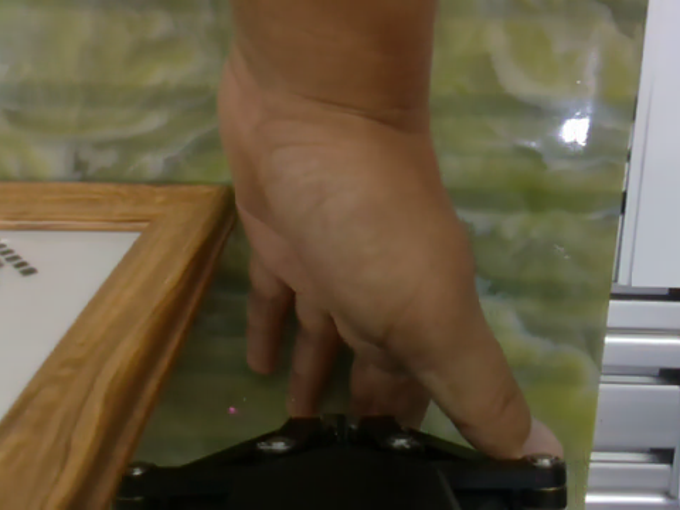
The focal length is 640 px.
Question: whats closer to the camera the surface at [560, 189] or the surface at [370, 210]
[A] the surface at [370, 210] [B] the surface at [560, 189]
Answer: A

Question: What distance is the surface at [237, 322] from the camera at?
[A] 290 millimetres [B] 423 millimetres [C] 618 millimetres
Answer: A

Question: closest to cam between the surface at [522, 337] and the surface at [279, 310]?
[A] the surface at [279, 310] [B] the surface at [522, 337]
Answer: A

